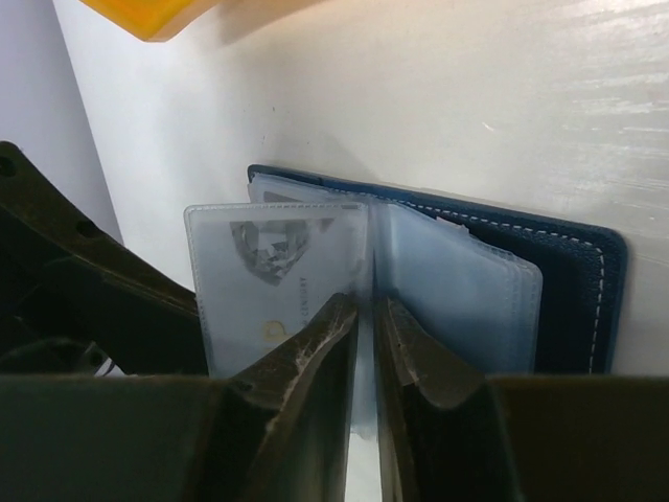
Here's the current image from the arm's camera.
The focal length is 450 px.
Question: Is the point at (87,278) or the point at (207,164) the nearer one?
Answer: point at (87,278)

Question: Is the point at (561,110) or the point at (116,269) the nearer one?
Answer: point at (561,110)

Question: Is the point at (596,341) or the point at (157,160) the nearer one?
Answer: point at (596,341)

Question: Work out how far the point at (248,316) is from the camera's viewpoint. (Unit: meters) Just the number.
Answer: 0.149

